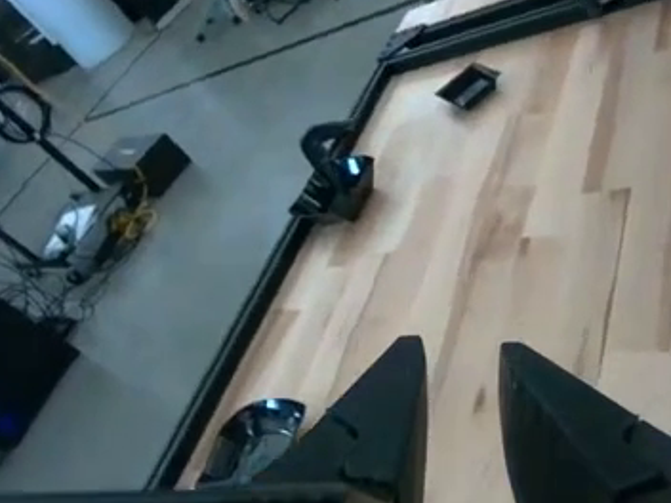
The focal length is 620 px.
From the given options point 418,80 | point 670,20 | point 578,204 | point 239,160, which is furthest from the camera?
point 239,160

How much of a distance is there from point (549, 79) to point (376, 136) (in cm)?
22.3

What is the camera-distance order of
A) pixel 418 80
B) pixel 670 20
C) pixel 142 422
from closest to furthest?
pixel 670 20 → pixel 418 80 → pixel 142 422

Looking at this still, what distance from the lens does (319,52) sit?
11.593 feet

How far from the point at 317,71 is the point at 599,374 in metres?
3.163

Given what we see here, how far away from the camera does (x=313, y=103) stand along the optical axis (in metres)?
3.135

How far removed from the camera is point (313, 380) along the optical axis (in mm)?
552

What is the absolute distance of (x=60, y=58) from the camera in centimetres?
581.7

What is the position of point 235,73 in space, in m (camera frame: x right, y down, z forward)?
(-0.632, -1.152, 4.105)

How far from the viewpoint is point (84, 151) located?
391.1cm

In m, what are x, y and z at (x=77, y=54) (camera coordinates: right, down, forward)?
(-2.238, -1.729, 5.708)

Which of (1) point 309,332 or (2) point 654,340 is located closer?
(2) point 654,340

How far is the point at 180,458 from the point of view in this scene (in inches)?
22.66

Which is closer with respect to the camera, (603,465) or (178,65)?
(603,465)

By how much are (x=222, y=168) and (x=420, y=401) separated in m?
3.222

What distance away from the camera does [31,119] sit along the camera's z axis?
10.864 feet

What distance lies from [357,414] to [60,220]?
148.01 inches

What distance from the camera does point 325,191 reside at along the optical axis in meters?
0.708

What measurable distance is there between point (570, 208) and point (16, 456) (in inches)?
103.53

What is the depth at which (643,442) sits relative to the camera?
6.5 cm

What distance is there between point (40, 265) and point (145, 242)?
626mm

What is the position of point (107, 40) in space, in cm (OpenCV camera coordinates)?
(-197.0, -184.4, 567.6)

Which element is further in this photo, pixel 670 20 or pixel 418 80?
pixel 418 80
